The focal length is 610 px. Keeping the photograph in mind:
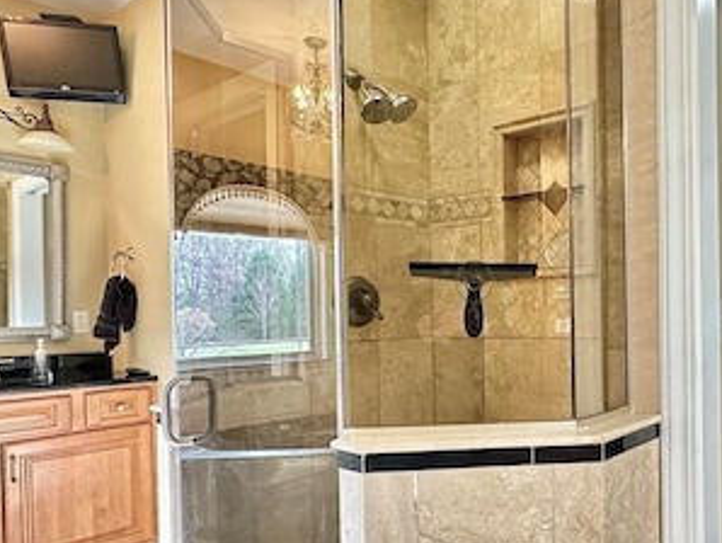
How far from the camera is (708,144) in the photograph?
1152 mm

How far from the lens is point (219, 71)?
83.1 inches

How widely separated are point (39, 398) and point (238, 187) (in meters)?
1.54

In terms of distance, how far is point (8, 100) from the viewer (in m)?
3.42

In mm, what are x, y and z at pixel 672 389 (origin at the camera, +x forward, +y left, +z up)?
(1149, -646, -245)

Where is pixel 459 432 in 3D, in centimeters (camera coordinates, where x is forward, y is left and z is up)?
(113, -19, -31)

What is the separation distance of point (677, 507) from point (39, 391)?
8.69 feet

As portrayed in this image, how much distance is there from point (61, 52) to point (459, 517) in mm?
3004

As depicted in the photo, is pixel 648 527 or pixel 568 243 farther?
pixel 568 243

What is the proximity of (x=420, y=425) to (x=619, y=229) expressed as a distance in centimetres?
61

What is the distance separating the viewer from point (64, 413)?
299cm

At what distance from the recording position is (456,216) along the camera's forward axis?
83.3 inches

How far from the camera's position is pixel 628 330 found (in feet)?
4.06

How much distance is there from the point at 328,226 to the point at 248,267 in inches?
14.4

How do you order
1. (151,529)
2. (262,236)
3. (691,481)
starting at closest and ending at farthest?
1. (691,481)
2. (262,236)
3. (151,529)

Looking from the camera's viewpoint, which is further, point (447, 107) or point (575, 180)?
point (447, 107)

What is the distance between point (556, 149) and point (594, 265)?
0.46m

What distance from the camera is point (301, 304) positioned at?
183cm

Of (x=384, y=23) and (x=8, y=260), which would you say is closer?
(x=384, y=23)

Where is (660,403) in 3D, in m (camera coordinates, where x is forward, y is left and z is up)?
(1.16, -0.63, -0.28)

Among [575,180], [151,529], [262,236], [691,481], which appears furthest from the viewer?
[151,529]

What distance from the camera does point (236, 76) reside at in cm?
211

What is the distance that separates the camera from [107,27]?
10.9ft
